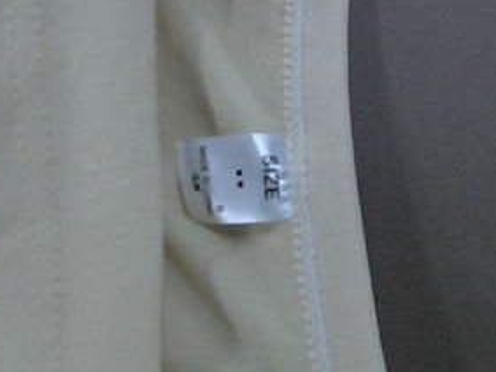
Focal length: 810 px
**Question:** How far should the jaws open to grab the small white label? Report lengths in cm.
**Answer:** 2.5 centimeters

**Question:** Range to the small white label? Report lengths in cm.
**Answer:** 18.6 centimeters

